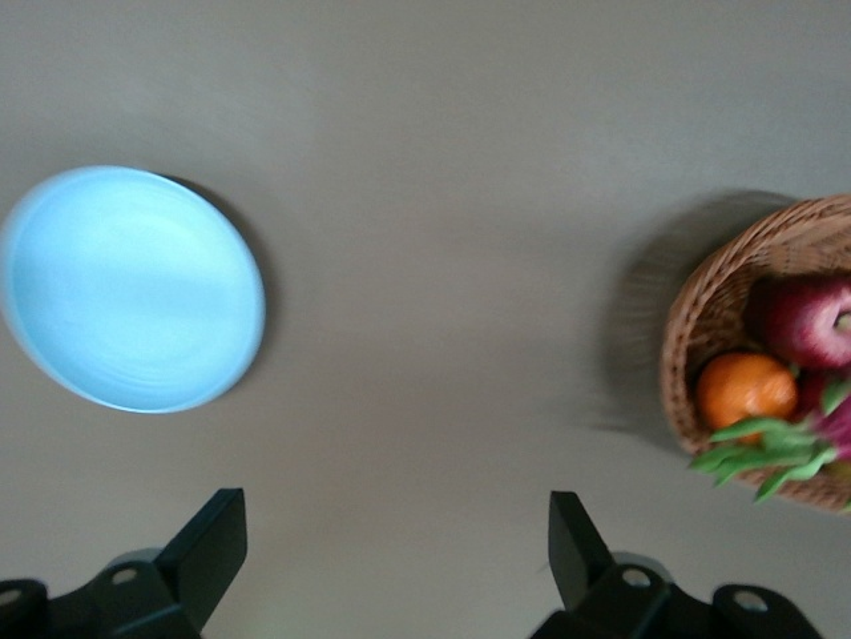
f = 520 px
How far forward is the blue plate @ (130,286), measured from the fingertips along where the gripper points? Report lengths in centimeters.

about 26.3 cm

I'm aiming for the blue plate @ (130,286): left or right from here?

left

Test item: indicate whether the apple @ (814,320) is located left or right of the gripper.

right

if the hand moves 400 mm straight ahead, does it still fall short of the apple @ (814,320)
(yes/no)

no

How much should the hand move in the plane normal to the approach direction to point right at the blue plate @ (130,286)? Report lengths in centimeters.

left 23.5 cm, then up 7.1 cm

